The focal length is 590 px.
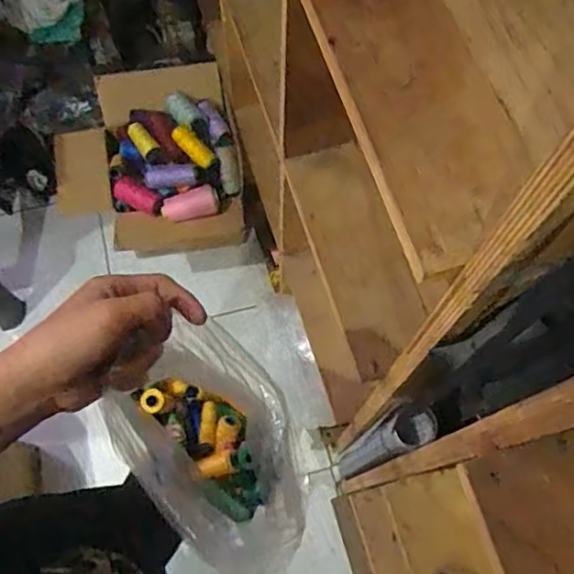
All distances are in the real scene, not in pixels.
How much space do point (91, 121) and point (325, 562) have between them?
1.079 m

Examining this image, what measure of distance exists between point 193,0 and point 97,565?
1314 mm

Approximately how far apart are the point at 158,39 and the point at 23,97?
38.1 cm

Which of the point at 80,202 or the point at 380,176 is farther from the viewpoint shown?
the point at 80,202

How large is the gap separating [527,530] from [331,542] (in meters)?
0.898

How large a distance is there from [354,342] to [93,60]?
3.970 feet

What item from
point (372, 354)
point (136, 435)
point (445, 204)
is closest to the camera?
point (445, 204)

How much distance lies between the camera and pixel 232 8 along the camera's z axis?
36.50 inches

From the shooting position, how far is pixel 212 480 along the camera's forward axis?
2.086 ft

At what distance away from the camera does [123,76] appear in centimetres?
128.5

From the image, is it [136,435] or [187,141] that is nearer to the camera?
[136,435]

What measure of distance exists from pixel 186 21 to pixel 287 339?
83.9 centimetres

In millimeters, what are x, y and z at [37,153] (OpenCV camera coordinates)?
(-587, -313, 1395)

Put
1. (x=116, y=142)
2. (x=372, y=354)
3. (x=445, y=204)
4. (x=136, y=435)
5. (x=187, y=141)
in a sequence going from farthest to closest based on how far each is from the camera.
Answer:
1. (x=116, y=142)
2. (x=187, y=141)
3. (x=372, y=354)
4. (x=136, y=435)
5. (x=445, y=204)

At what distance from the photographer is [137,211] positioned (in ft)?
4.111

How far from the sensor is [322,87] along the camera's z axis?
26.65 inches

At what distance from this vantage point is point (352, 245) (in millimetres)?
754

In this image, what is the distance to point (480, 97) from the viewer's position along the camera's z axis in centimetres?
44.4

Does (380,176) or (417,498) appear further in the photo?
(417,498)

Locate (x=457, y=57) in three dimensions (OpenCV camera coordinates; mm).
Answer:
(130, -176, 455)

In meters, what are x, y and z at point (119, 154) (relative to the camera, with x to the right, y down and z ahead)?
(-0.368, -0.291, 1.305)

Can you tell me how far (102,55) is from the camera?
5.041 ft

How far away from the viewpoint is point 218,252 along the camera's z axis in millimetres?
1438
